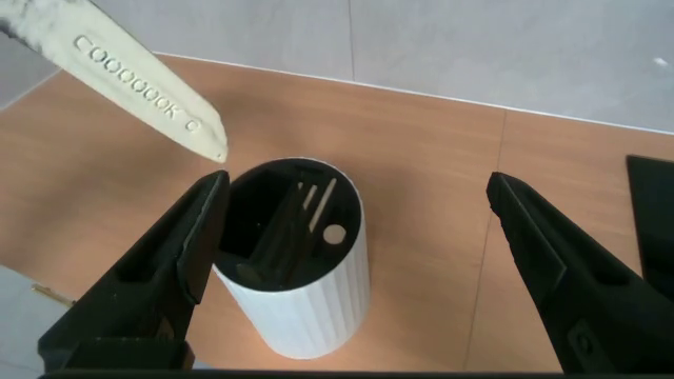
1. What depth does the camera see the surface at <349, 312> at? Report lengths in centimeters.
Approx. 37.2 cm
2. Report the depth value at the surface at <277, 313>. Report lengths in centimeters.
Approx. 30.4 cm
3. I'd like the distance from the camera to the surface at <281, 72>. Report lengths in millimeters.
Approx. 844 mm
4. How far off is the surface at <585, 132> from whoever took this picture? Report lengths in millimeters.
Approx. 622 mm
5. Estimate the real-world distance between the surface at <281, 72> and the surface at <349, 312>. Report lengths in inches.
Approx. 25.5 in
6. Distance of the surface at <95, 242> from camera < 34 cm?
Nope
